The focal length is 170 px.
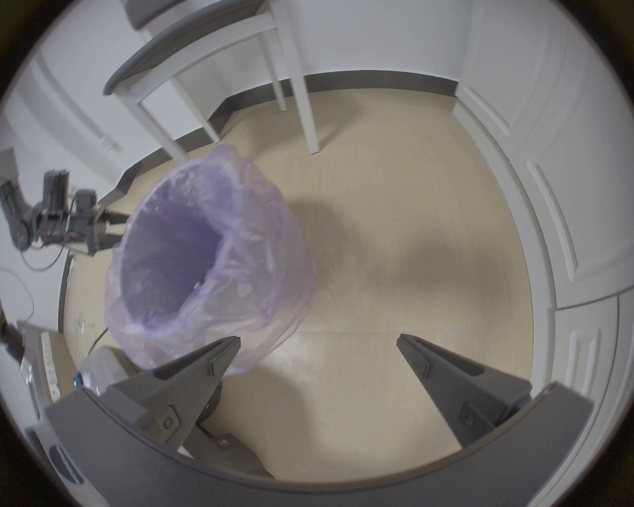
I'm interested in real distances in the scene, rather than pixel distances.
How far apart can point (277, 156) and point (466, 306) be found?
0.654 m

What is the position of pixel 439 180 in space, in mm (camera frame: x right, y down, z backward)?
(332, -198, -383)

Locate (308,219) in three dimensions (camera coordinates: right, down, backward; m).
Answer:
(-0.019, -0.080, -0.403)

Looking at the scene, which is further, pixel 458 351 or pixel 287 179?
pixel 287 179

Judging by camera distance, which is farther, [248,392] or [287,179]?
[287,179]

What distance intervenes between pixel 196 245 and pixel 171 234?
0.050m

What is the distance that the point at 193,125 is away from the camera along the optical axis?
521 mm

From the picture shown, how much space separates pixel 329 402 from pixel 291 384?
8.4cm

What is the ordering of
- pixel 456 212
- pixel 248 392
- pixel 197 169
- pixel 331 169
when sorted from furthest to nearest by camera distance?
pixel 331 169, pixel 456 212, pixel 248 392, pixel 197 169

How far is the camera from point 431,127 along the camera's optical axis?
45.8 cm

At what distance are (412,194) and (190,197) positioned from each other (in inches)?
18.14

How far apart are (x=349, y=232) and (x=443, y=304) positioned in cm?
25.2

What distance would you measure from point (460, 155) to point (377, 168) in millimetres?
308

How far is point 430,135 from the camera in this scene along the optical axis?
443 millimetres

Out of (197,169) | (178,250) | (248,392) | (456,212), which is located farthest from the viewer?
(456,212)

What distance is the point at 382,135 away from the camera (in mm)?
467

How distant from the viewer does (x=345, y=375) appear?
28.2 cm

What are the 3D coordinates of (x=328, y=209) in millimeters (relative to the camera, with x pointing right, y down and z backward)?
(29, -106, -404)

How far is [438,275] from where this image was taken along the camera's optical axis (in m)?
0.312

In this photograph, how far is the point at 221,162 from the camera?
148mm

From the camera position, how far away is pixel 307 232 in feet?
1.291

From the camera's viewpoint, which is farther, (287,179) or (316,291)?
(287,179)

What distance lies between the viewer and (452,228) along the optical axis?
13.25 inches
